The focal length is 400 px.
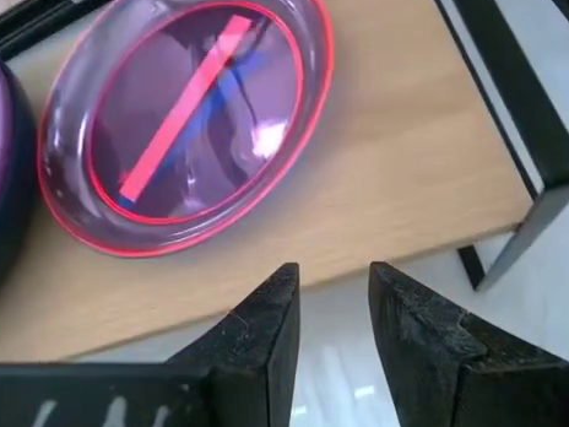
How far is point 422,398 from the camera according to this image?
70mm

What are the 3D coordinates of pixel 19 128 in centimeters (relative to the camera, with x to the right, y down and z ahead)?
(-12.8, -4.1, 19.5)

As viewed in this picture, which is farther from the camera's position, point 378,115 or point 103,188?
point 103,188

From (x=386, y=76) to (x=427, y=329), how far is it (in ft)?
0.42

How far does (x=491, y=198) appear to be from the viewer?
13.7 cm

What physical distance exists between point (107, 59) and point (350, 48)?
0.437ft

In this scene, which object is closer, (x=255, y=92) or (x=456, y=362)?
(x=456, y=362)

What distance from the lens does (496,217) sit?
0.13 meters

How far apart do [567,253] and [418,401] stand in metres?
0.23

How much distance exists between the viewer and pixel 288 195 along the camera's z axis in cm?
16.8

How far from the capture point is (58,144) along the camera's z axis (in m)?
0.21

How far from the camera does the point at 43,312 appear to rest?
0.20m

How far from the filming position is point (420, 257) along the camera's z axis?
14.3cm

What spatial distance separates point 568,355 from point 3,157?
12.57 inches

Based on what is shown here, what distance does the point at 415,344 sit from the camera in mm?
73

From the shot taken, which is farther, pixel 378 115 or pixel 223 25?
pixel 223 25

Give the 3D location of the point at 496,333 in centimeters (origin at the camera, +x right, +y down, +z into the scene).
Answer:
(3.6, 2.0, 6.5)
